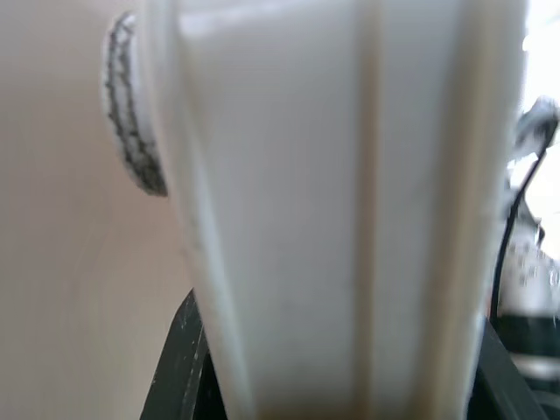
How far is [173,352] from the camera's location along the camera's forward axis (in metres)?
0.064

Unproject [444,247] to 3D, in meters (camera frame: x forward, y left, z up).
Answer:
(0.056, -0.027, -0.006)

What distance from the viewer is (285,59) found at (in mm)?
51

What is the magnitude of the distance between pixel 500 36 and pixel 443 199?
0.079ft

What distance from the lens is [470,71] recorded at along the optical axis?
0.164ft

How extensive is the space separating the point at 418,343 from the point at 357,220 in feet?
0.087

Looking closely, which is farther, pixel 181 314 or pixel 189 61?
pixel 181 314

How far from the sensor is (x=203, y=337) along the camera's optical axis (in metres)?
0.066

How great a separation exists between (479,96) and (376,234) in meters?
0.025

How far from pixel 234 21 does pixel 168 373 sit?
0.059 metres

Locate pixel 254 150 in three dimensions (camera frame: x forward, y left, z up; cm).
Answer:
(5.4, 0.4, 1.0)

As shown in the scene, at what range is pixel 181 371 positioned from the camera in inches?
2.39

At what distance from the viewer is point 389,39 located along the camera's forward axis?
0.050 m

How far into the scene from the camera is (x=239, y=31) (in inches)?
1.96

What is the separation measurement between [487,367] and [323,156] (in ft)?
0.177

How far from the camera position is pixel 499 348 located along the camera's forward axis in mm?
70

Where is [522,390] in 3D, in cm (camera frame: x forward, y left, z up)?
(6.2, -4.4, -3.3)

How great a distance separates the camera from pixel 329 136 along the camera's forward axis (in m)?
0.053

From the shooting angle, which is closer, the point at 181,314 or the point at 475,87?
the point at 475,87
